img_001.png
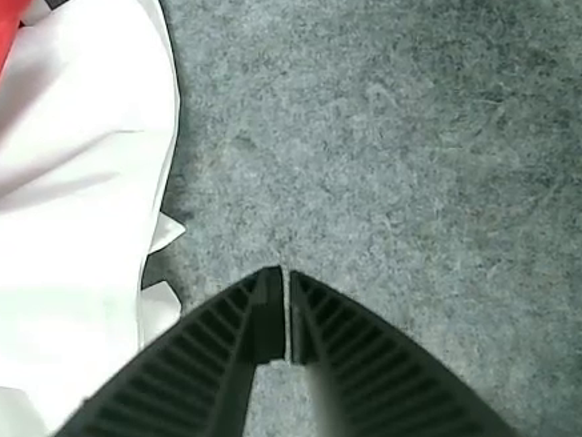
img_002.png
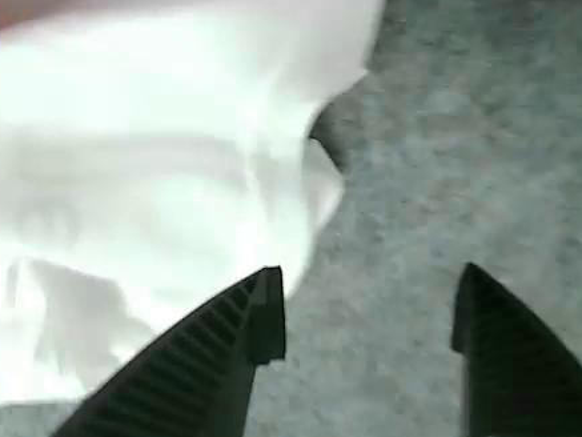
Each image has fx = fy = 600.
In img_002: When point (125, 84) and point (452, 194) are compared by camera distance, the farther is point (452, 194).
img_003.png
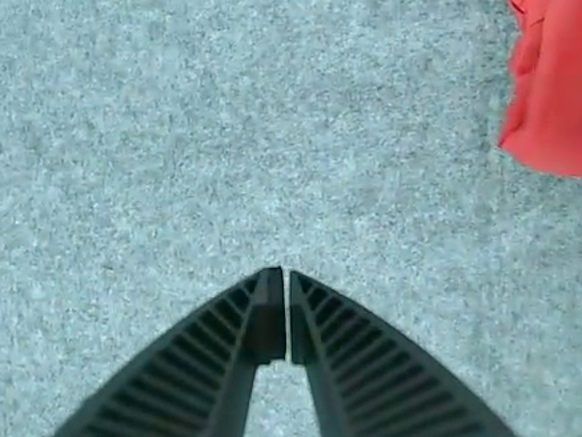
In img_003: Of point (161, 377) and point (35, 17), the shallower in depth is point (161, 377).
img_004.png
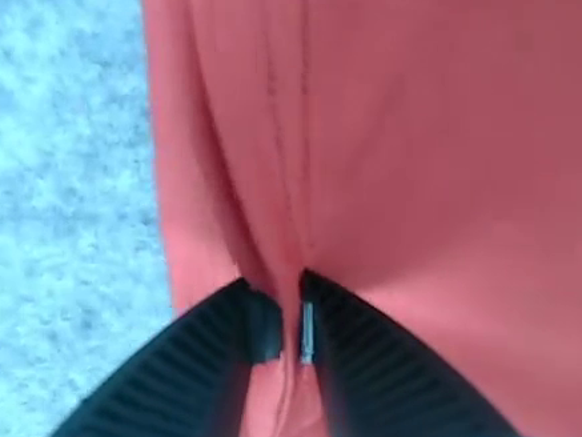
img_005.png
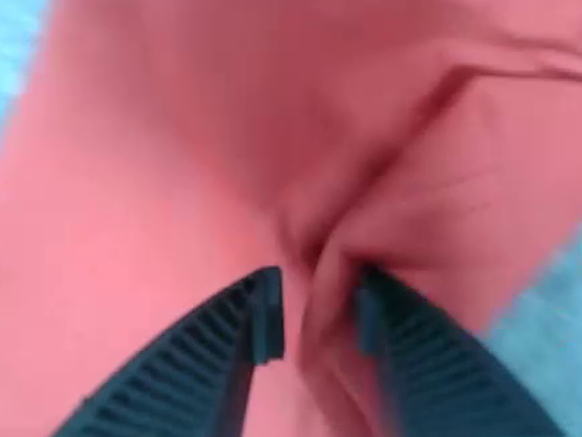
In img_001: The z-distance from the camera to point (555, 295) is 256mm.
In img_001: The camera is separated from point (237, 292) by 126mm.
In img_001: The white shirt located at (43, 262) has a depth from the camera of 240mm.
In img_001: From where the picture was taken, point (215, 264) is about 276mm away.
